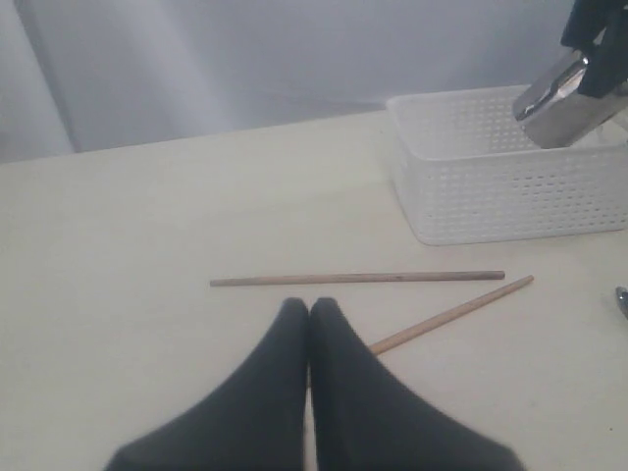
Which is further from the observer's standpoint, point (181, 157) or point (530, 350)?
point (181, 157)

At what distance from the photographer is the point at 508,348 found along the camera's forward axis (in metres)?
0.330

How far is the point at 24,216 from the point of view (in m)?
0.502

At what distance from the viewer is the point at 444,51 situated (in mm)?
714

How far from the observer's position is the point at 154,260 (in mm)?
431

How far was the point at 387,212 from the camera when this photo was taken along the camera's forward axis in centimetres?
47.3

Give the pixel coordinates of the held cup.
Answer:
(564, 109)

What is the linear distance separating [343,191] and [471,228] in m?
0.146

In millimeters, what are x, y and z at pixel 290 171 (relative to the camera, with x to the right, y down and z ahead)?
(-24, -49, 552)

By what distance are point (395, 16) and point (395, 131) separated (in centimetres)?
29.9

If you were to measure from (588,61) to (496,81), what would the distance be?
1.489 feet

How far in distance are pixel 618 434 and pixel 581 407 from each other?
0.073ft

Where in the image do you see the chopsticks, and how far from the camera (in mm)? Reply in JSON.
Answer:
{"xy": [358, 280], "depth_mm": 392}

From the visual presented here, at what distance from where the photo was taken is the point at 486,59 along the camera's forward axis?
737 mm

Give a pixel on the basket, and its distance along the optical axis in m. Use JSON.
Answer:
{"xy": [491, 196], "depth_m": 0.387}

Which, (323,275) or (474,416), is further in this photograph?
(323,275)

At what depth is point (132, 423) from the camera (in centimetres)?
29.9

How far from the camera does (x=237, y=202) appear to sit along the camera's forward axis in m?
0.502

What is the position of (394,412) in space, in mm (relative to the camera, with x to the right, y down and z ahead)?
(11, 27, 67)

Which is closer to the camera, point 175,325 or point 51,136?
point 175,325
